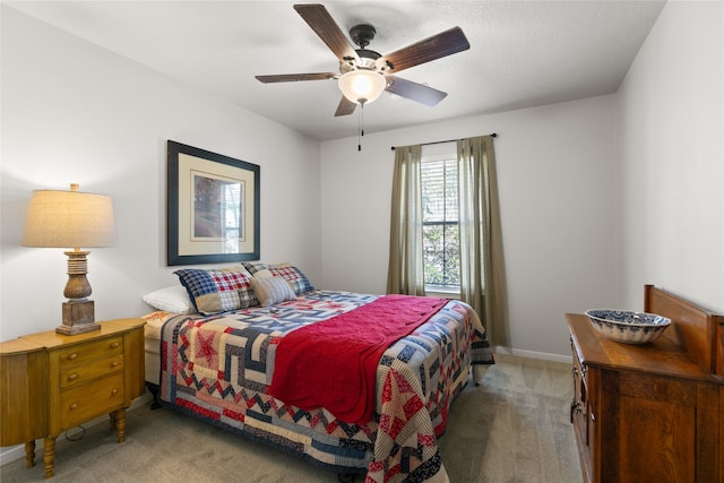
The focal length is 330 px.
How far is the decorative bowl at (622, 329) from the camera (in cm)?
153.1
